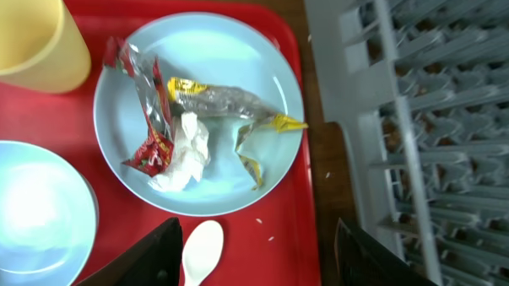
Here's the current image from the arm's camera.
[request] how far to the light blue plate @ (x=269, y=75) from gripper tips in each direction
[inches] Number only. Positive means right and up and forward.
[reply] 0.3, 0.2, 8.1
[request] By how much, and which way, is the dishwasher rack @ (x=430, y=134) off to the side of the gripper in inches? Number only. Count right as positive.
[reply] 7.8
[request] Please report the distance between the fingertips and the silver-yellow wrapper @ (x=231, y=105). [inches] Number only.
[reply] 5.6
[request] Is the crumpled white tissue @ (x=186, y=151) positioned to the left or right of the gripper in this frame?
[reply] left
[request] Along the tool's pointing axis, how far past the tip is the dishwasher rack @ (x=430, y=134) in inches? Number only.
[reply] 8.5
[request] Need depth of the crumpled white tissue @ (x=186, y=151) from the camera. [inches] Number only.
[reply] 8.5
